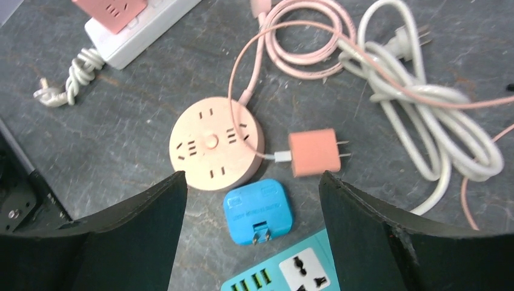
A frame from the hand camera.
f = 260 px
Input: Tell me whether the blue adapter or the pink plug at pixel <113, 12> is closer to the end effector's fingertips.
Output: blue adapter
